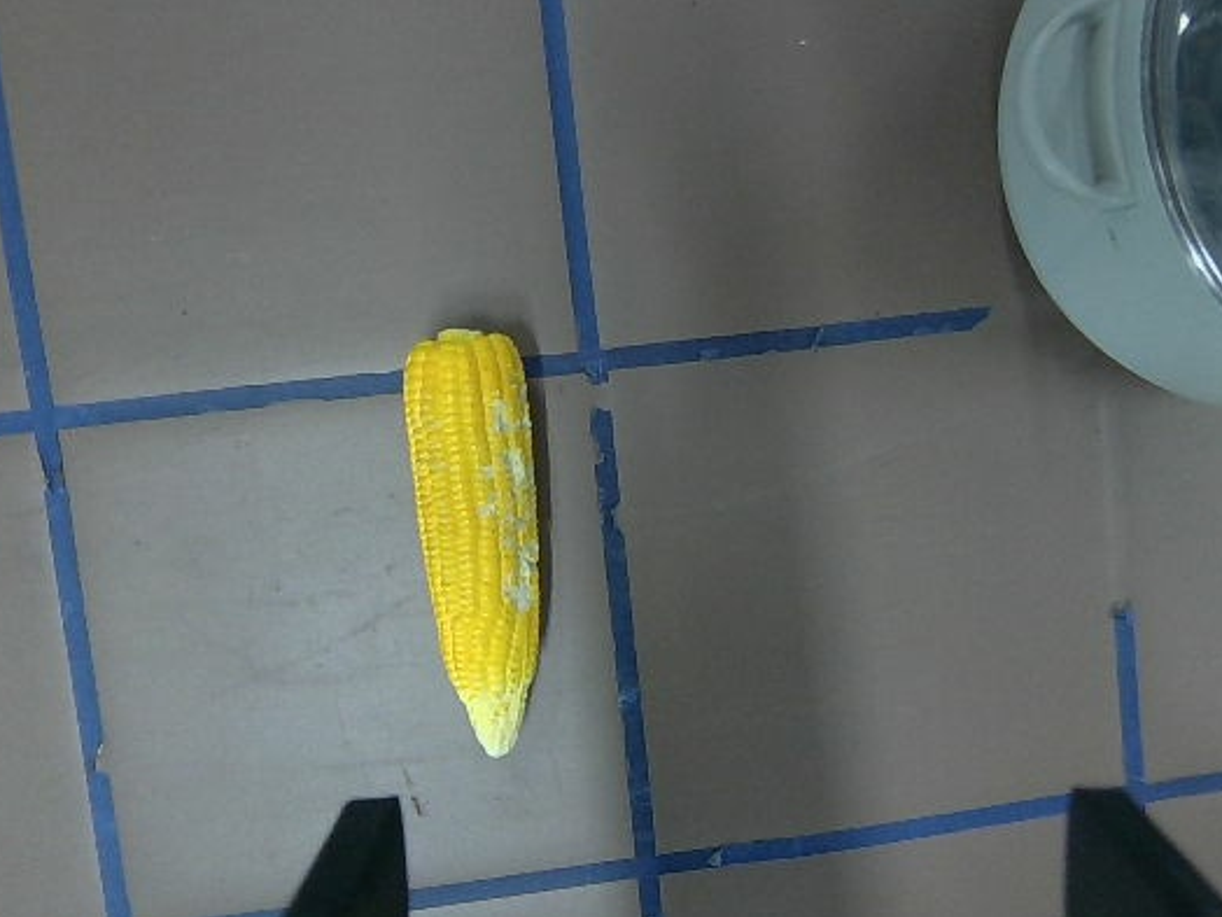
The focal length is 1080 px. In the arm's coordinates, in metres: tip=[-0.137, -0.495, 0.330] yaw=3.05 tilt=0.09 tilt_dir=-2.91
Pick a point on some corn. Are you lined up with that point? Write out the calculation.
Corn: at (479, 544)
Where the gripper would land: (609, 497)
Gap right in the image ≈ -0.057 m
Gap up in the image ≈ -0.013 m
Image right, in the arm's axes = (cos(yaw), sin(yaw)) = (cos(3.05), sin(3.05)) = (-0.996, 0.091)
Image up, in the arm's axes = (-sin(yaw), cos(yaw)) = (-0.091, -0.996)
Move = gap right × image right + gap up × image up = -0.057 × (-0.996, 0.091) + (-0.013) × (-0.091, -0.996) = (0.058, 0.008) m
Target = tip + move = (-0.137, -0.495) + (0.058, 0.008) = (-0.079, -0.487) m
Length of the move = √(0.058² + 0.008²) = 0.059 m
Lined up (within 0.02 m)? 0.059 ≥ 0.02, so no
